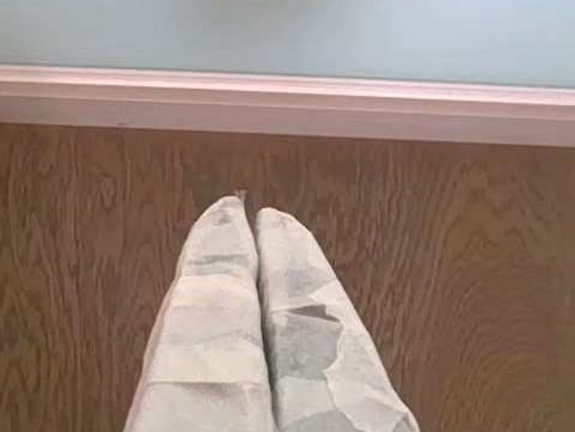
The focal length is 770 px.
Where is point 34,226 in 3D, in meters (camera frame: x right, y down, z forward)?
(-0.243, 0.010, 0.714)

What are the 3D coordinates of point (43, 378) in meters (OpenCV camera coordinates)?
(-0.223, 0.148, 0.673)

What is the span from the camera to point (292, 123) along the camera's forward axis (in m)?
0.762

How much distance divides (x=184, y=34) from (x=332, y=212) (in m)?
0.231

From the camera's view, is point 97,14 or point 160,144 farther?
point 160,144

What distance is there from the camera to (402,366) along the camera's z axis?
2.384 ft

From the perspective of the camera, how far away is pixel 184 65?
26.47 inches

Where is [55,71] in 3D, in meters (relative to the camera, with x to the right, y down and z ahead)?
(-0.209, -0.130, 0.679)

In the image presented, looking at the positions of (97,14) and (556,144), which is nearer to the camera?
(97,14)

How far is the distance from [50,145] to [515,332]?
0.477m

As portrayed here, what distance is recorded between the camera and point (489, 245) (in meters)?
0.772

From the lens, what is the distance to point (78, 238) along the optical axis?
717 mm

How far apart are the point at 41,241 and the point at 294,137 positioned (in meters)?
0.267

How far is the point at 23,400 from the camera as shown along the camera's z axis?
0.664 m

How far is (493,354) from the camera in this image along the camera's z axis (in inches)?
29.17

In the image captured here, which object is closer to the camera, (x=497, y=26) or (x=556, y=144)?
(x=497, y=26)

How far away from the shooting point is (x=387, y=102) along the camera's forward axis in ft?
2.406

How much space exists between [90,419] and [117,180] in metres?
0.229

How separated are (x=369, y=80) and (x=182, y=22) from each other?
0.185 metres

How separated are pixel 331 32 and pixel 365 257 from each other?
0.223 meters

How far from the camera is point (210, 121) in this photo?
0.753m
